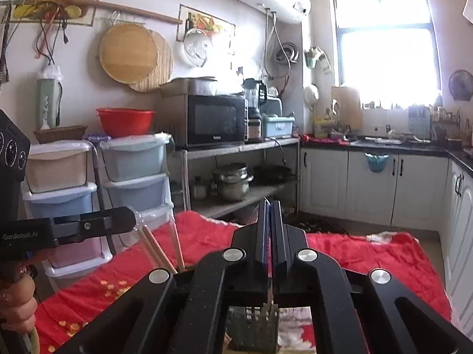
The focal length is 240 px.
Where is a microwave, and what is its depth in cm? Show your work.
Location: (197, 120)
Edge pixels: (200, 95), (204, 146)
Size in the image = sqrt((204 - 200)^2 + (146 - 95)^2) = 51 px
True size ≈ 25.9 cm
Depth = focal length * true size / size in the image = 240 * 25.9 / 51 = 121.9 cm
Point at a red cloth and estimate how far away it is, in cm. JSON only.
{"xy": [194, 236], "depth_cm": 66.0}
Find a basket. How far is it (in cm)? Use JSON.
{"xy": [75, 132], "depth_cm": 70.1}
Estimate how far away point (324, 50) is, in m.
2.361
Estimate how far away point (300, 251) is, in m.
0.079
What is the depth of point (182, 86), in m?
1.119
